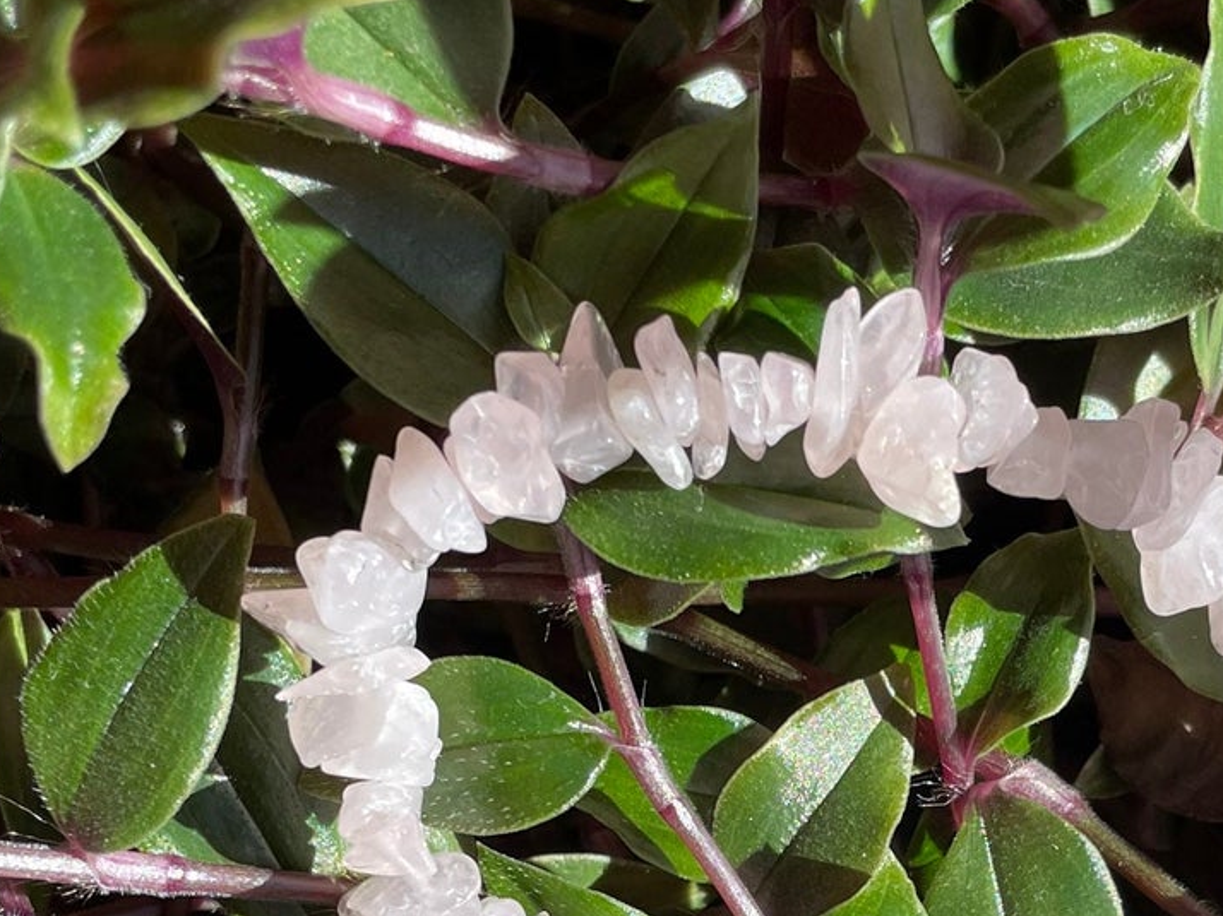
the translucent crystal bead located at (862, 372) size along longest axis ... 1cm.
camera-to-translucent crystal bead located at (862, 372) distance ... 18cm.
